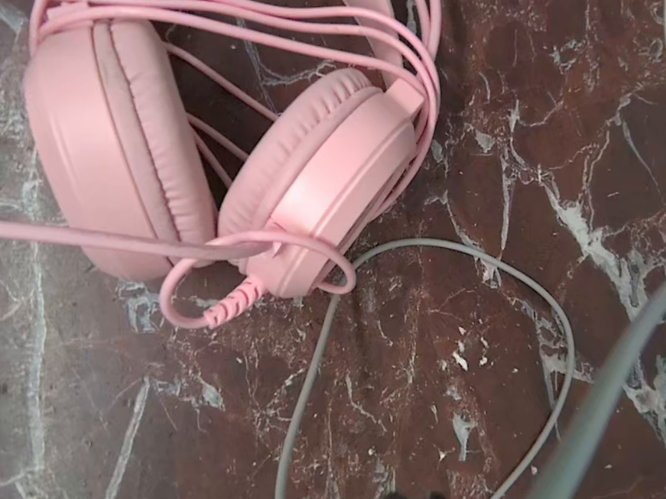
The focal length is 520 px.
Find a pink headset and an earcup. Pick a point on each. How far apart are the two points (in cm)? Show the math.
Pink headset: pixel (334, 162), depth: about 19.5 cm
Earcup: pixel (344, 89), depth: about 20.9 cm
Offset in the image plane: about 2.9 cm
Depth offset = 20.9 - 19.5 = 1.4 cm
Total distance = sqrt(offset in the image plane^2 + depth offset^2) = sqrt(2.9^2 + 1.4^2) = 3.2 cm
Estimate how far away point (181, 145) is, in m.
0.190
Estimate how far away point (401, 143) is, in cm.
21.5
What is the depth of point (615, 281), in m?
0.337
